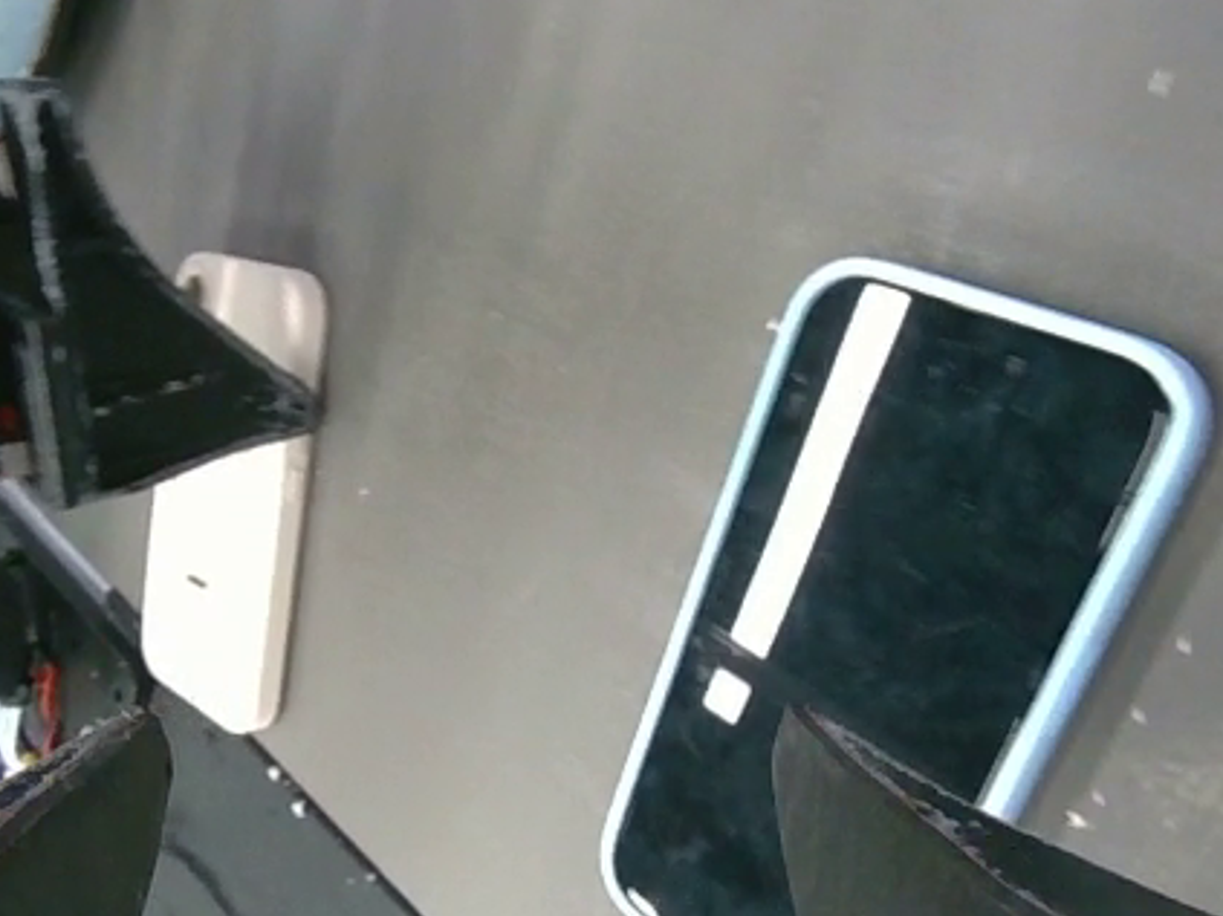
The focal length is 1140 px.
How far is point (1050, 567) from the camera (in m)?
0.189
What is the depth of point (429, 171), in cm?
30.7
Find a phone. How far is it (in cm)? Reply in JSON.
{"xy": [967, 460], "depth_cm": 19.7}
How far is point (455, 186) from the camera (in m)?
0.300
